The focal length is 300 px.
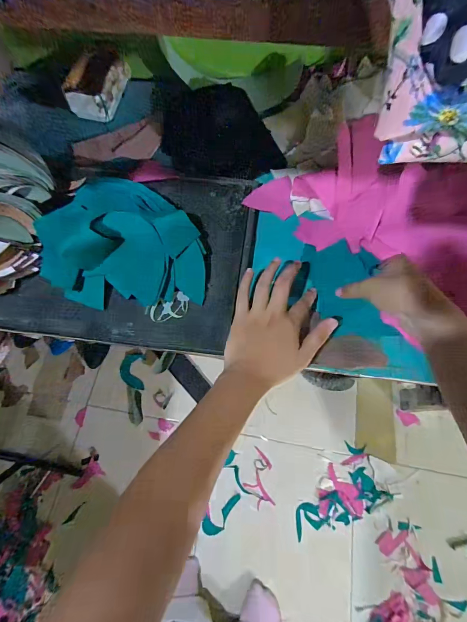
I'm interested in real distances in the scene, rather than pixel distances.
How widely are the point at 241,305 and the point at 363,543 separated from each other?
0.837m

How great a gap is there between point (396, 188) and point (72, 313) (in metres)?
0.433

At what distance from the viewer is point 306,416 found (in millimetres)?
885

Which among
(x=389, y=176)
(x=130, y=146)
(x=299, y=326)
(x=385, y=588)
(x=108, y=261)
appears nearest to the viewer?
(x=299, y=326)

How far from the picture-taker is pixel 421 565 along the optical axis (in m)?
0.764

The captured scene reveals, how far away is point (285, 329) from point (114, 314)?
195mm

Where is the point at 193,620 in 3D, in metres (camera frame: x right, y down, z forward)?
(-0.091, 0.709, 0.677)

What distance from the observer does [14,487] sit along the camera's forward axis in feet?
2.751

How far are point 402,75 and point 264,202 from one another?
0.906 ft

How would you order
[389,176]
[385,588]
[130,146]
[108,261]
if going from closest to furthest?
[108,261], [389,176], [130,146], [385,588]

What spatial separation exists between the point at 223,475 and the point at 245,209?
74.2 centimetres

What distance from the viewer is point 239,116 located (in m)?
0.456

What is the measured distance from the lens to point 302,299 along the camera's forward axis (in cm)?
34.0

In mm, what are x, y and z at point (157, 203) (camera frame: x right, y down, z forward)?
(-96, -136, 373)

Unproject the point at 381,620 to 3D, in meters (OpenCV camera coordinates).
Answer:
(0.366, 0.764, 0.730)

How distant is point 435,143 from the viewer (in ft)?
0.463

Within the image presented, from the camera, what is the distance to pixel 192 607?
0.695m

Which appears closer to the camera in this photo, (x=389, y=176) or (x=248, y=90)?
(x=389, y=176)

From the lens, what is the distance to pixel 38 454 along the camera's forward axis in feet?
2.825

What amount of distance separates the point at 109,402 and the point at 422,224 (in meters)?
0.959

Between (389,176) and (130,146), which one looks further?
(130,146)

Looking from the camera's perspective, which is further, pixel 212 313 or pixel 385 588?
pixel 385 588

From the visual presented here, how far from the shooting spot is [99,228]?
34.2 centimetres
